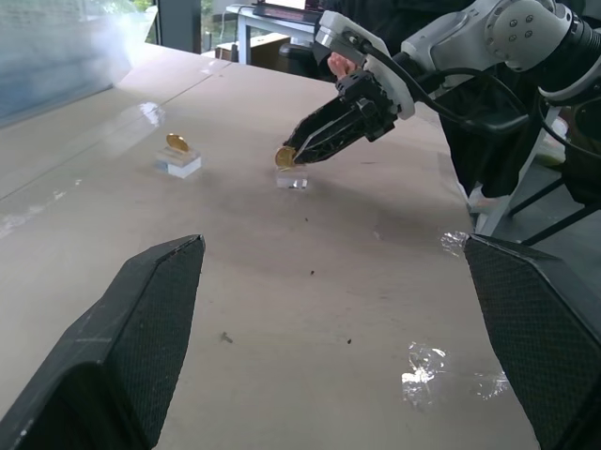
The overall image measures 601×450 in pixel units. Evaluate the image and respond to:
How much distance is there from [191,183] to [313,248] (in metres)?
0.134

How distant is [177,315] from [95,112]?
44.2 cm

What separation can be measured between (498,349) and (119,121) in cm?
45.0

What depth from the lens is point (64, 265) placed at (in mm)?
235

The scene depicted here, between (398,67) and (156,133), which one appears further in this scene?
(156,133)

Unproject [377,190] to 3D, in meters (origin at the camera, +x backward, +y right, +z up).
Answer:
(-0.371, 0.075, 0.034)

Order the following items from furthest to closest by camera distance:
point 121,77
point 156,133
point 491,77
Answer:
point 121,77 → point 156,133 → point 491,77

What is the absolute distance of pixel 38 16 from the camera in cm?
39.3

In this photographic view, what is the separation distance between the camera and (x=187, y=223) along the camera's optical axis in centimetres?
28.9

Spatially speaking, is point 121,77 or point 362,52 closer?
point 362,52

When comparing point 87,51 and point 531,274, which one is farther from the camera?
point 87,51

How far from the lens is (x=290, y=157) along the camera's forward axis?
35.8 centimetres

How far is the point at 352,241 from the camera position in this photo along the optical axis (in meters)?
0.299

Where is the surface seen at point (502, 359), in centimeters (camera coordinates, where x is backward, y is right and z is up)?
(-8.4, 4.6, -3.1)

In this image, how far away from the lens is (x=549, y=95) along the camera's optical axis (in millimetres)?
329

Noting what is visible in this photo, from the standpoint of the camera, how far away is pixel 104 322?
6.1 centimetres

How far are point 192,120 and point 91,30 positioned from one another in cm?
16.8

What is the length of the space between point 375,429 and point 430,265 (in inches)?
5.71

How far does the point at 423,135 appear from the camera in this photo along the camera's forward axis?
531 millimetres

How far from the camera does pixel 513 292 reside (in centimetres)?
7.9

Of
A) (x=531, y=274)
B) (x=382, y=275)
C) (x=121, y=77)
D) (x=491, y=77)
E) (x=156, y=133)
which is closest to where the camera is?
(x=531, y=274)

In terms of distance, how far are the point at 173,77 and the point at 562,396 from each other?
0.630 metres

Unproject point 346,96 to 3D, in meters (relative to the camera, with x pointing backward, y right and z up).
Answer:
(-0.315, 0.038, 0.110)
